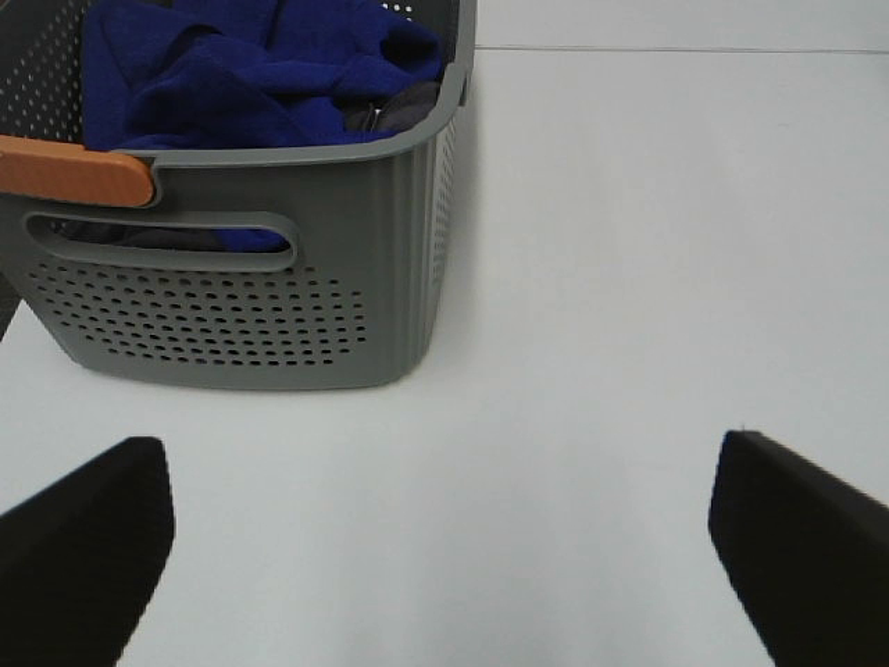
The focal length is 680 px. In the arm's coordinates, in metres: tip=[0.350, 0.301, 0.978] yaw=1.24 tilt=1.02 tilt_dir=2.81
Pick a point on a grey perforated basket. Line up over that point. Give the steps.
Grey perforated basket: at (250, 327)
Where the gripper would land: below the picture
Offset right in the picture ≈ -0.096 m
Offset up in the picture ≈ 0.164 m
Picture right, in the arm's axes = (cos(yaw), sin(yaw)) = (cos(1.24), sin(1.24)) = (0.325, 0.946)
Picture up, in the arm's axes = (-sin(yaw), cos(yaw)) = (-0.946, 0.325)
Move = offset right * picture right + offset up * picture up = -0.096 * (0.325, 0.946) + 0.164 * (-0.946, 0.325) = (-0.186, -0.038) m
Target = tip + move = (0.350, 0.301) + (-0.186, -0.038) = (0.164, 0.263) m
Length of the move = sqrt((-0.186)^2 + (-0.038)^2) = 0.190 m
Lined up already (within 0.02 m)? 0.190 >= 0.02, so no
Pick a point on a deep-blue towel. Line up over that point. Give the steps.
Deep-blue towel: at (236, 77)
Where the gripper would land: below the picture
Offset right in the picture ≈ -0.116 m
Offset up in the picture ≈ 0.303 m
Picture right, in the arm's axes = (cos(yaw), sin(yaw)) = (cos(1.24), sin(1.24)) = (0.325, 0.946)
Picture up, in the arm's axes = (-sin(yaw), cos(yaw)) = (-0.946, 0.325)
Move = offset right * picture right + offset up * picture up = -0.116 * (0.325, 0.946) + 0.303 * (-0.946, 0.325) = (-0.324, -0.011) m
Target = tip + move = (0.350, 0.301) + (-0.324, -0.011) = (0.026, 0.290) m
Length of the move = sqrt((-0.324)^2 + (-0.011)^2) = 0.324 m
Lined up already (within 0.02 m)? 0.324 >= 0.02, so no
